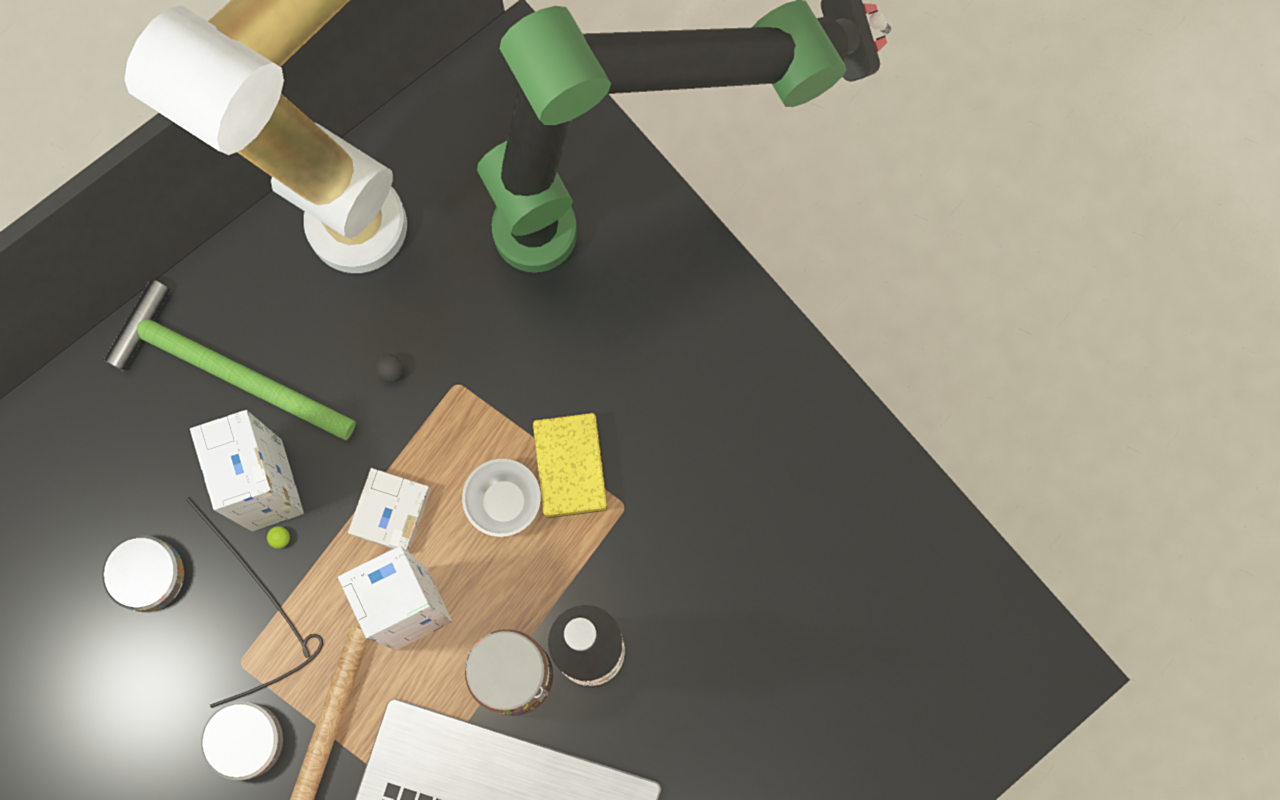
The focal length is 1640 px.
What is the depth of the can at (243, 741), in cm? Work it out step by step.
True size ≈ 8.9 cm
Opposite edges: (201, 741), (282, 741)
Size in the image = 282 − 201 = 81 px
Depth = focal length × true size / size in the image = 1640 × 8.9 / 81 = 180.2 cm
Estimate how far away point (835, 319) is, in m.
2.789
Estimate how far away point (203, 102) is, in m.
1.376
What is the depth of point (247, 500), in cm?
173.8
